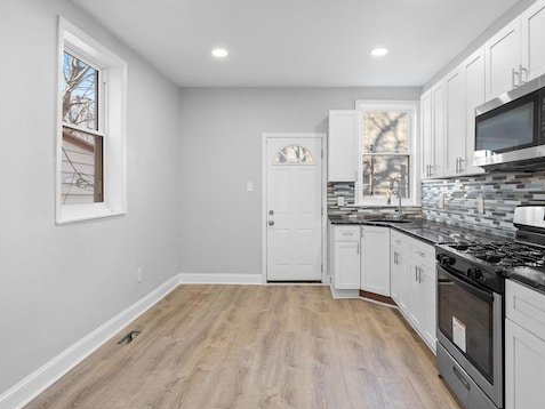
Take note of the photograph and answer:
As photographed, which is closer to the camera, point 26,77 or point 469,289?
point 469,289

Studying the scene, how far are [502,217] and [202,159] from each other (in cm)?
360

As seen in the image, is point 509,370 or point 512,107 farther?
point 512,107

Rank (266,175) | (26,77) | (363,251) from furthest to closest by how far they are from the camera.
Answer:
(266,175) → (363,251) → (26,77)

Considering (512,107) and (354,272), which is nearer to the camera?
(512,107)

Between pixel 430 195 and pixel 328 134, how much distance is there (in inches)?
59.9

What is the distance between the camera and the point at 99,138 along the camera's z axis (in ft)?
10.6

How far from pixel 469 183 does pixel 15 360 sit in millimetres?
3733

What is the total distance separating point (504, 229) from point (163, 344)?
2.92 m

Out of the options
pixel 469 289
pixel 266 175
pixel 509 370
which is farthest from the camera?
pixel 266 175

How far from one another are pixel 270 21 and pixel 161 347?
2835 mm

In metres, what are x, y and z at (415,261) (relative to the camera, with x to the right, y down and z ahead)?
(1.24, 0.49, 2.80)

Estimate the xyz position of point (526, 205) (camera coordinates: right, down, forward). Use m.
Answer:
(1.79, 0.00, 2.20)

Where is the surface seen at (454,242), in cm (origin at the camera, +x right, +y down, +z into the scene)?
(127, 27, 223)

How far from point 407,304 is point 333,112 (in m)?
2.48

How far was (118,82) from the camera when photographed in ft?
10.9

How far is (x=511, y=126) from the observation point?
191 centimetres

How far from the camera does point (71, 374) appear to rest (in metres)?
2.50

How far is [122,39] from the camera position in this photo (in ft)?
10.7

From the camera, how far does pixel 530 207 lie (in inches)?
80.9

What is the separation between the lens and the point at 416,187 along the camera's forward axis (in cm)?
429

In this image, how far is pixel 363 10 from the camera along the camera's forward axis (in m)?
2.54

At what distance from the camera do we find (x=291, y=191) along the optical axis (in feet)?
15.0
